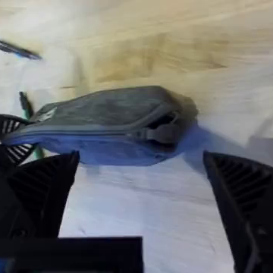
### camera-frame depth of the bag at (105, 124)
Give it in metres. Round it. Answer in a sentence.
The depth of the bag at (105, 124) is 0.26 metres.

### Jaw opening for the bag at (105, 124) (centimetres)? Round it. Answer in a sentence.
The real width of the bag at (105, 124) is roughly 8 centimetres.

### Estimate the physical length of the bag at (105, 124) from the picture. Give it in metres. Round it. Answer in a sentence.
The estimated length of the bag at (105, 124) is 0.19 metres.

